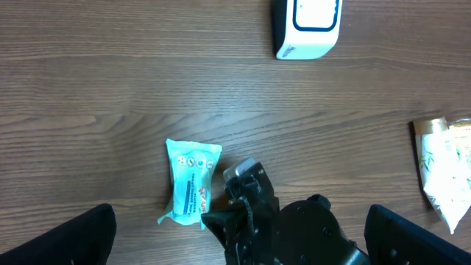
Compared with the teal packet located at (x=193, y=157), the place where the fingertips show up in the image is lower.
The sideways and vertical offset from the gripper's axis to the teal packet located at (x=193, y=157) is 6.5 cm left and 11.9 cm down.
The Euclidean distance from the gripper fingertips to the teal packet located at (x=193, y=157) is 27.4 cm.
